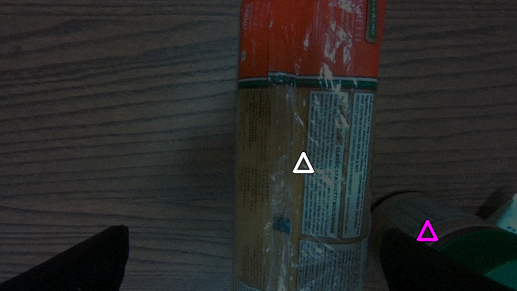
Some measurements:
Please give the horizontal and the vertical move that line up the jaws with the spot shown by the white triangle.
2.4 centimetres to the right, then 0.7 centimetres up.
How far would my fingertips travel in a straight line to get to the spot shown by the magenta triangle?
Around 9.6 centimetres.
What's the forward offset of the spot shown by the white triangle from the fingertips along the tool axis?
Around 4.7 centimetres.
